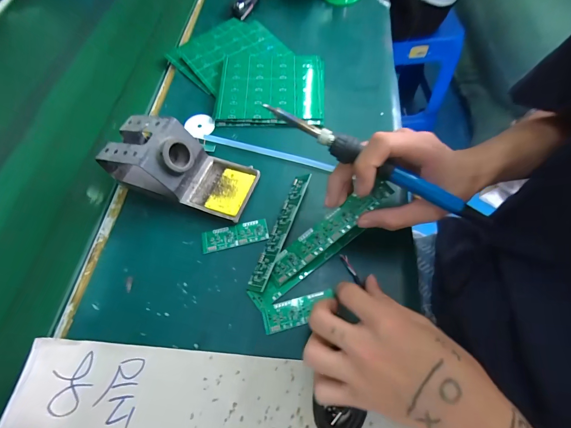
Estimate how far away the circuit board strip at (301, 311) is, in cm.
27.8
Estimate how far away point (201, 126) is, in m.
0.39
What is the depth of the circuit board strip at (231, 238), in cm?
31.6
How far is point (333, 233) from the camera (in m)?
0.28
